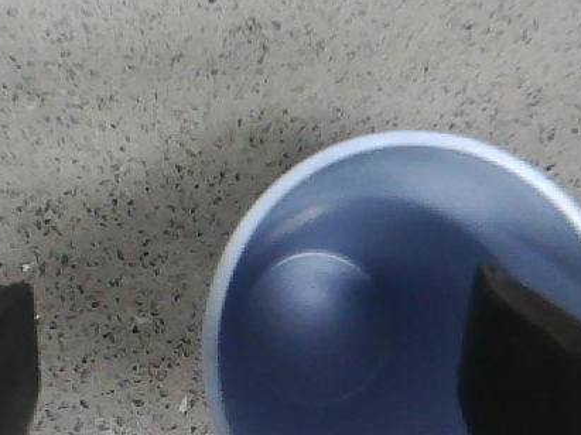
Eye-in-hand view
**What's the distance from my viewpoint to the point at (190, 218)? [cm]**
Maybe 23 centimetres.

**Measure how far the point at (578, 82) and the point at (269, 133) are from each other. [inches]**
Around 5 inches, point to point.

